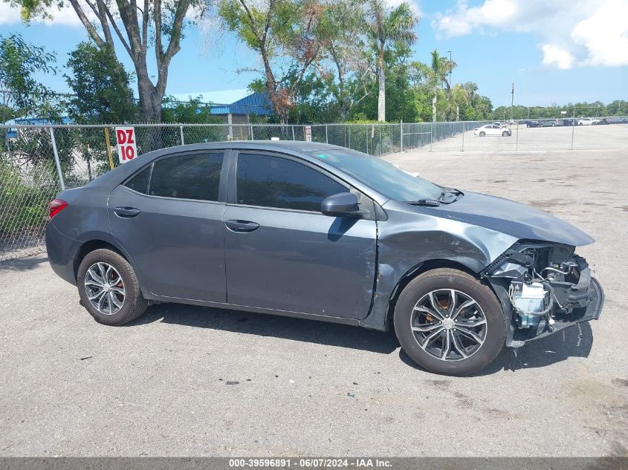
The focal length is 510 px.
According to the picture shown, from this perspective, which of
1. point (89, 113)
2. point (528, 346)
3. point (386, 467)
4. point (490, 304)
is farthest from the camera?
point (89, 113)

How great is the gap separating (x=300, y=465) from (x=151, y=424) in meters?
1.06

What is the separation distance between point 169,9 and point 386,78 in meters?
30.4

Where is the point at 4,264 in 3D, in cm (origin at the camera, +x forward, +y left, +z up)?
(753, 458, -44)

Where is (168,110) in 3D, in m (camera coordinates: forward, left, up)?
(16.69, 4.77, 4.09)

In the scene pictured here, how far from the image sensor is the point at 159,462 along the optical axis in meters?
2.90

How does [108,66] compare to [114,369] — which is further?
[108,66]

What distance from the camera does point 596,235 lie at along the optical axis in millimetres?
7801

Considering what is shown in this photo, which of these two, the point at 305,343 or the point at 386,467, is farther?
the point at 305,343

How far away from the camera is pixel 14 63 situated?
9828mm

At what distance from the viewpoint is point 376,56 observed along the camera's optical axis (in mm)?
38875

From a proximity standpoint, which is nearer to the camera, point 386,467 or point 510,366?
point 386,467

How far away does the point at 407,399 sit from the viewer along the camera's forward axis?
3.49 m

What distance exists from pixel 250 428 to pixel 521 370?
206 centimetres

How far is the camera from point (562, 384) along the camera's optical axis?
360 centimetres

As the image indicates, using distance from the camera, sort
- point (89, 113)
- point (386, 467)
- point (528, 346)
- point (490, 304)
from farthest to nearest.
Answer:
point (89, 113) > point (528, 346) > point (490, 304) > point (386, 467)

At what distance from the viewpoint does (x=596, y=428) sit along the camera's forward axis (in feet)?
10.1

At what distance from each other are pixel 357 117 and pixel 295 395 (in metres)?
36.5

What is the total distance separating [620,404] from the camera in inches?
131

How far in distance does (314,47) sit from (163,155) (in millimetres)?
21795

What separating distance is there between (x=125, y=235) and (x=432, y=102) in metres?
69.5

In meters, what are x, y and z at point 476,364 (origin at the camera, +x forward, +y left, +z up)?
(3.66, -1.17, -0.94)

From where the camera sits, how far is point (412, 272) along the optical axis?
12.4 feet
